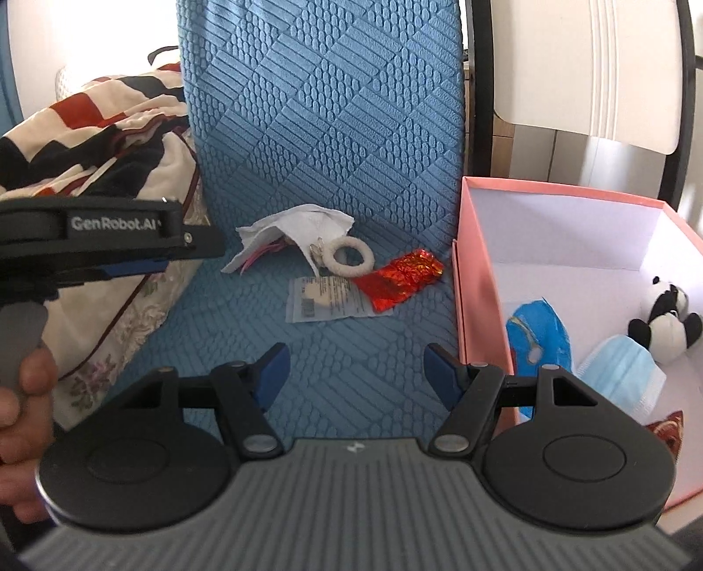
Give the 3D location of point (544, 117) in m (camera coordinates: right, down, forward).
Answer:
(0.207, -0.171, 0.293)

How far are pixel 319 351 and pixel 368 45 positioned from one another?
32.1cm

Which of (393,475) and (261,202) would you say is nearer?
(393,475)

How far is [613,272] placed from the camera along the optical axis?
352 mm

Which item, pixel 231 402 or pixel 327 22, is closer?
pixel 231 402

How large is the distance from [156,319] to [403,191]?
1.115 ft

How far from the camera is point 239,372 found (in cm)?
8.7

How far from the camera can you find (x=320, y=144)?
366 mm

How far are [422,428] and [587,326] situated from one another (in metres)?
0.221

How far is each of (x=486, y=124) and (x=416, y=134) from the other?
0.079 meters

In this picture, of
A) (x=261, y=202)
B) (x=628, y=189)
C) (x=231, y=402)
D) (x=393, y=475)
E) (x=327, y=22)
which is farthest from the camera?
(x=628, y=189)

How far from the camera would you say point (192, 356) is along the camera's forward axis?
0.308m

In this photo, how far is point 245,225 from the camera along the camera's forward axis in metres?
0.444

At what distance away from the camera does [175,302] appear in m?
0.375

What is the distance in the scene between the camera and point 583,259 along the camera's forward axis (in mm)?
359

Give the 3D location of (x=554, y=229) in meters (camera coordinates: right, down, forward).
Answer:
(0.237, -0.050, 0.344)

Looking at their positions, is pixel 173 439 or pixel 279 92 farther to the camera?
pixel 279 92

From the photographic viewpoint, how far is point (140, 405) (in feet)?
0.216

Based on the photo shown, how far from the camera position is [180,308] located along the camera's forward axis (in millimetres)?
366

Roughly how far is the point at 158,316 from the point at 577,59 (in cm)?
58.0

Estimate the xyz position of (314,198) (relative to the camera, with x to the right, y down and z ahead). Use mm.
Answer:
(-56, -91, 409)

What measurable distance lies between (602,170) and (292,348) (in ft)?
3.032

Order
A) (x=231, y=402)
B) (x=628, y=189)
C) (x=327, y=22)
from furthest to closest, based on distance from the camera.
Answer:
(x=628, y=189)
(x=327, y=22)
(x=231, y=402)
